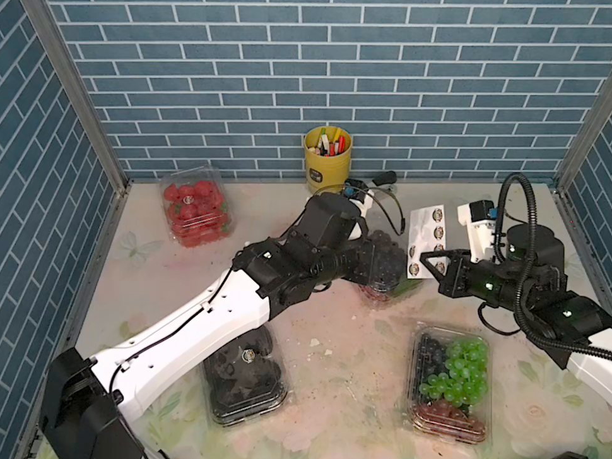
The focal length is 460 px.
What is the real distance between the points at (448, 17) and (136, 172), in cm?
86.1
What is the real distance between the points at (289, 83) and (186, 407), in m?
0.708
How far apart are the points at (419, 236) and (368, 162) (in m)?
0.489
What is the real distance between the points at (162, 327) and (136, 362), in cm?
4.2
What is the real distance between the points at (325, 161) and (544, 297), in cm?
63.9
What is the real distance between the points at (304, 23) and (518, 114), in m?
0.555
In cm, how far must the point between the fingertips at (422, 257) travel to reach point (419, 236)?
3.6
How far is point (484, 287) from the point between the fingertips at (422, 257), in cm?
13.5
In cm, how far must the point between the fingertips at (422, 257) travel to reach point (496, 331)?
17.3
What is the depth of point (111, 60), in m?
1.004
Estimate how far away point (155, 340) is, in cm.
45.9
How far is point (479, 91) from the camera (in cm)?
106.7
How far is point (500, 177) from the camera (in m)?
1.275
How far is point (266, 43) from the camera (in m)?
0.975
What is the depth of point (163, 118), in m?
1.118
